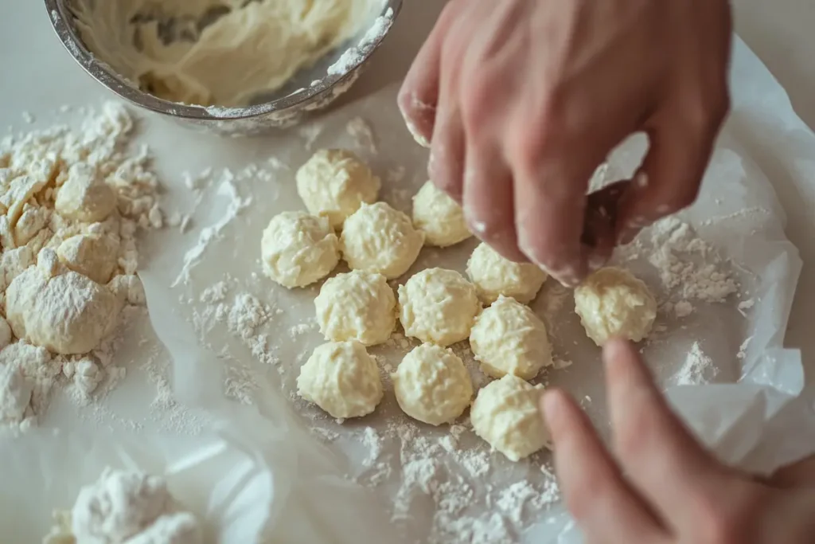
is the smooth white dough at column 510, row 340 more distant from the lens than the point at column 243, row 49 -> No.
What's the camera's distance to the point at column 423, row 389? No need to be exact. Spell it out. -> Four hundred five millimetres.
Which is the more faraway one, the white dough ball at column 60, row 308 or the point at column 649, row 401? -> The white dough ball at column 60, row 308.
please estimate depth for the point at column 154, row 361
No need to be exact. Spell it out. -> Four hundred twenty-six millimetres.
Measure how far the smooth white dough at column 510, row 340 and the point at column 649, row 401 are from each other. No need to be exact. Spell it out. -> One hundred thirty-two millimetres.
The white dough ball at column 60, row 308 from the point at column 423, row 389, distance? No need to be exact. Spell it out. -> One hundred thirty-seven millimetres.
